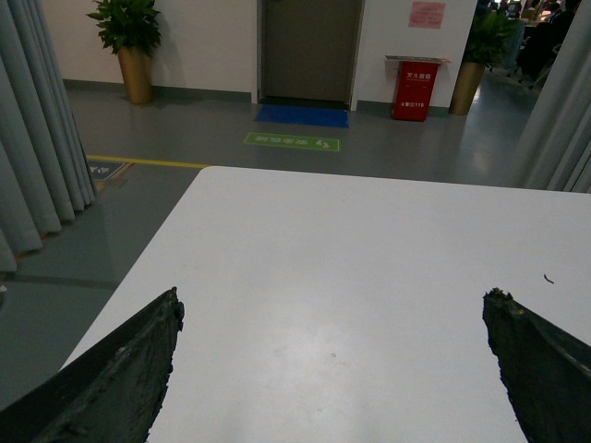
Operator: What is the Euclidean distance between the point at column 331, row 260 and the point at column 227, row 385? Give it in inches.
Robot: 8.8
Operator: Quick one: depth of the point at column 221, row 266? Give it in inches.
Robot: 18.7
Operator: What's the depth to the point at column 295, row 290? Give it in inches.
Robot: 17.2
Operator: distance camera the point at column 170, row 251
Give it in inches.
Robot: 19.7
Operator: Does the camera see the point at column 228, row 349 from a shorter distance than the point at column 331, row 260? (Y/N)
Robot: Y
